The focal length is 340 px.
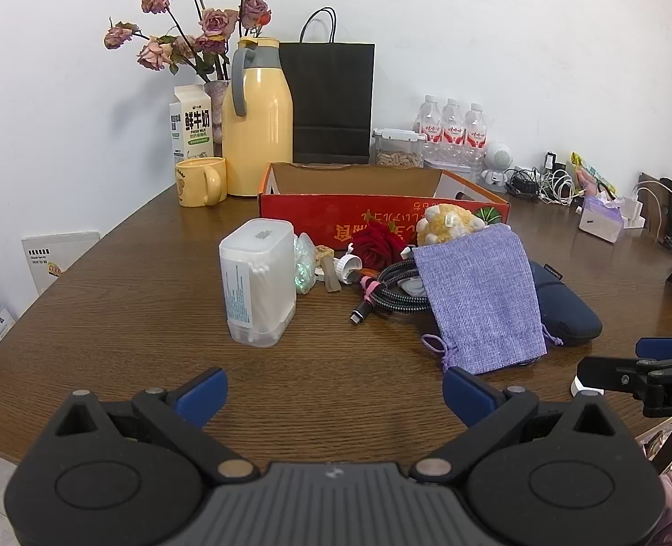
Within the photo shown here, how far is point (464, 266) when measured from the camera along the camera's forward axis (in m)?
0.275

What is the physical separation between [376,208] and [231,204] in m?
0.304

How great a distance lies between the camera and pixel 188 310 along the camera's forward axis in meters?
0.295

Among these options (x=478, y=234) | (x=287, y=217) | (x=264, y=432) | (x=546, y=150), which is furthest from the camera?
(x=546, y=150)

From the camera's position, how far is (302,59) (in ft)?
2.086

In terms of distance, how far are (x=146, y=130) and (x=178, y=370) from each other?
2.687ft

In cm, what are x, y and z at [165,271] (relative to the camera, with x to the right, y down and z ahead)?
(-19.8, -0.4, 35.9)

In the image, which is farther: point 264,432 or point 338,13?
point 338,13

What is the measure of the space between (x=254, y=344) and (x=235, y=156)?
44.8cm

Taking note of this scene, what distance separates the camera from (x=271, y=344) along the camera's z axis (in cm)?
25.8

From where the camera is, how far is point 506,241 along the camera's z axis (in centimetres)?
27.5

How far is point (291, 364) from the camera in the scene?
24.2 cm

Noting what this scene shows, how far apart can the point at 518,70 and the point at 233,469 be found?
104.9 cm

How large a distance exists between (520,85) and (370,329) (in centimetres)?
89.1

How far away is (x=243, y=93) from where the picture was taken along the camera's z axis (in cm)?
50.4

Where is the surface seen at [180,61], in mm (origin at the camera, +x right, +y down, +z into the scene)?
(-328, -453, 561)

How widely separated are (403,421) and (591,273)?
0.420m

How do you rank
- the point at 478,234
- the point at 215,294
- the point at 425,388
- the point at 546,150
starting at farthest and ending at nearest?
the point at 546,150, the point at 215,294, the point at 478,234, the point at 425,388

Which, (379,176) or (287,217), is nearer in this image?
(287,217)

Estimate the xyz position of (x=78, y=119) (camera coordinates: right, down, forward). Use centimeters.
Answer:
(-76.6, -46.9, 71.3)

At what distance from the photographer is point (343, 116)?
0.691m

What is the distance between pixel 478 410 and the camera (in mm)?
102

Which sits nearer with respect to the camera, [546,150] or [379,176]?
[379,176]
